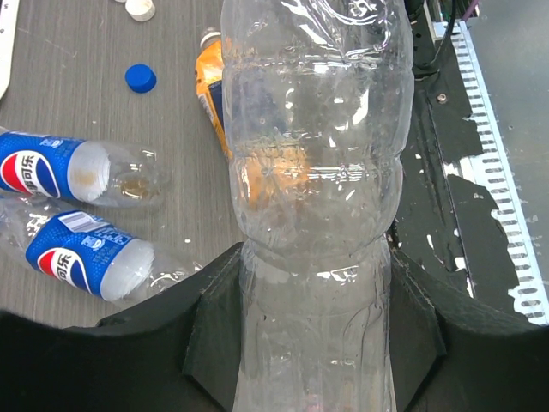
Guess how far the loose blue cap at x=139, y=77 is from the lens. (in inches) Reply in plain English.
Measured from the camera, the loose blue cap at x=139, y=77 is 15.7 in away.
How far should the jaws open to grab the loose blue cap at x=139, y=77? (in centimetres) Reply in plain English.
A grasp on the loose blue cap at x=139, y=77 requires a jaw opening of about 3.1 cm.
